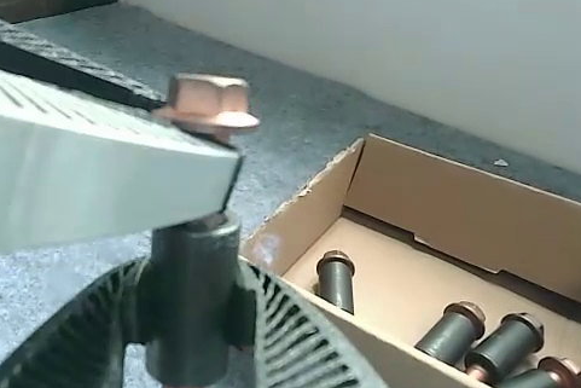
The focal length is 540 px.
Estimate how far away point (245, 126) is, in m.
0.11
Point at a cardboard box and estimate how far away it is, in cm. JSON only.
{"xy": [430, 226], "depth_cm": 33.2}
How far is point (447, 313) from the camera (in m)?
0.27
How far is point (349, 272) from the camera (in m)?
0.29
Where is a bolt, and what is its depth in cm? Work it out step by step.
Pixel: (207, 105)
Endpoints: (202, 134), (217, 77)
Size in pixels = √((217 - 202)² + (134 - 77)²) = 59 px
Real size ≈ 1.2 cm
Distance from the camera = focal length · real size / size in pixels = 540 · 1.2 / 59 = 11.0 cm
